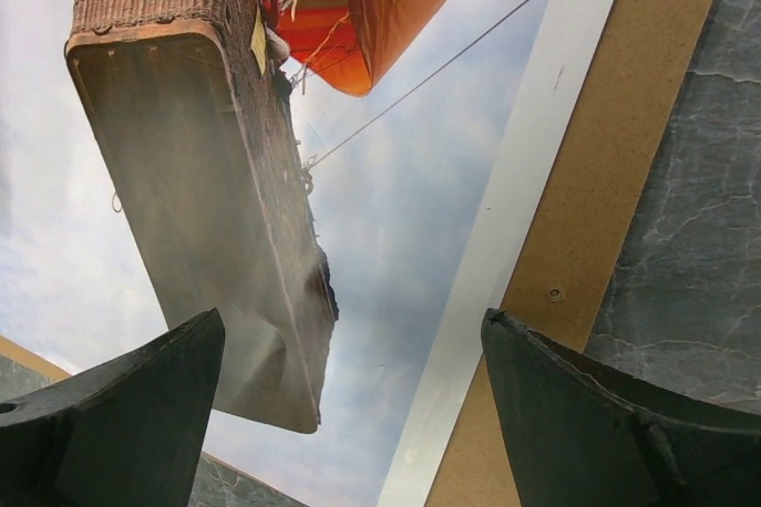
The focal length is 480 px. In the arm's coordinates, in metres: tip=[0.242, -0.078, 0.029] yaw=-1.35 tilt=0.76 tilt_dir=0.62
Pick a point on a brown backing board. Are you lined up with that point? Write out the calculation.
Brown backing board: at (654, 27)
Spot straight below the gripper: (372, 303)
Offset right in the picture ≈ 0.078 m
Offset up in the picture ≈ 0.083 m
Picture right, in the arm's axes = (cos(yaw), sin(yaw)) = (cos(-1.35), sin(-1.35)) = (0.219, -0.976)
Picture up, in the arm's axes = (-sin(yaw), cos(yaw)) = (0.976, 0.219)
Move = offset right × picture right + offset up × picture up = 0.078 × (0.219, -0.976) + 0.083 × (0.976, 0.219) = (0.098, -0.058) m
Target = tip + move = (0.242, -0.078) + (0.098, -0.058) = (0.340, -0.136) m
Distance to move = √(0.098² + (-0.058)²) = 0.114 m
Lined up (within 0.02 m)? 0.114 ≥ 0.02, so no
